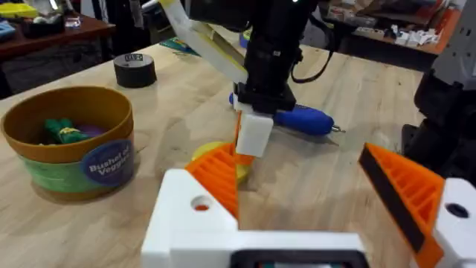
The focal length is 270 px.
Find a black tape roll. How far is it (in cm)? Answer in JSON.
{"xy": [134, 70], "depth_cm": 56.9}
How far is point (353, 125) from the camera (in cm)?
54.0
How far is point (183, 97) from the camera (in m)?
0.574
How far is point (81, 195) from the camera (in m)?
0.328
